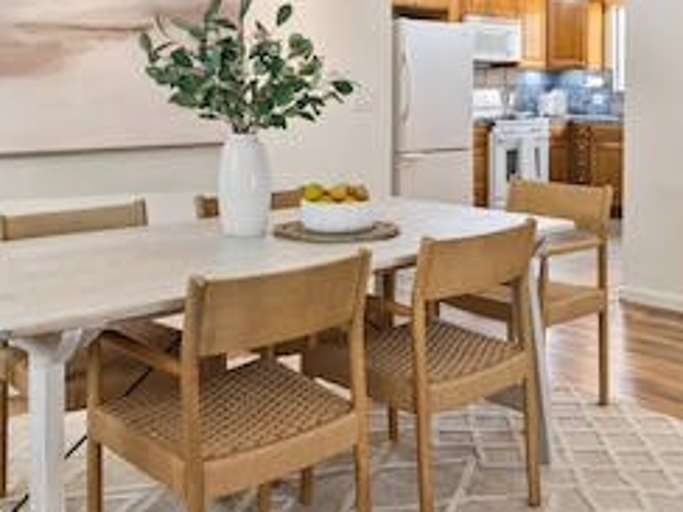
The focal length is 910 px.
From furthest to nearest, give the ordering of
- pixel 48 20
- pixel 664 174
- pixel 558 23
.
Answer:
pixel 558 23, pixel 664 174, pixel 48 20

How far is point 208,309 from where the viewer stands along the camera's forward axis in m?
1.87

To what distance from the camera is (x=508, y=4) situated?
7.97m

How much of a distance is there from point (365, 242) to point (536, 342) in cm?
67

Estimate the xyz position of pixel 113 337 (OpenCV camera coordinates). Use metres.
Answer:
(-0.55, 0.19, 2.35)

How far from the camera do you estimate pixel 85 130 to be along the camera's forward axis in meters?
3.81

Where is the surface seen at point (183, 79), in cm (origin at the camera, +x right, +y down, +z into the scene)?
(-43, -49, 253)

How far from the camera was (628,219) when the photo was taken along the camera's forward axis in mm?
5046

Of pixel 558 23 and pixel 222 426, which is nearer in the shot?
pixel 222 426

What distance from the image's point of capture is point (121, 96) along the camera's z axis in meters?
3.89

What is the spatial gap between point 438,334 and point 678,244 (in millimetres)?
2613

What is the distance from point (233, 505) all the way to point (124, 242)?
2.75 feet

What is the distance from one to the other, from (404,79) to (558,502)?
3199mm

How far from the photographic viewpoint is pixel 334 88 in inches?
105

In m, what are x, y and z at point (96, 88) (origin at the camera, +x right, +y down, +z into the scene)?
(-0.99, -0.69, 3.81)

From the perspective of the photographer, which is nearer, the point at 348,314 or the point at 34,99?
the point at 348,314

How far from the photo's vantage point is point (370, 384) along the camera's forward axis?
2487mm

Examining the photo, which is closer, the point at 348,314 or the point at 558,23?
the point at 348,314

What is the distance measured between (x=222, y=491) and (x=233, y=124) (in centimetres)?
114

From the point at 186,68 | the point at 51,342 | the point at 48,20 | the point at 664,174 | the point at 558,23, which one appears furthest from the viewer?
the point at 558,23

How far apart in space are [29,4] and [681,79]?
3.21 metres

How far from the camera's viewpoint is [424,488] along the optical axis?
91.4 inches

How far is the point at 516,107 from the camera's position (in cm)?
878
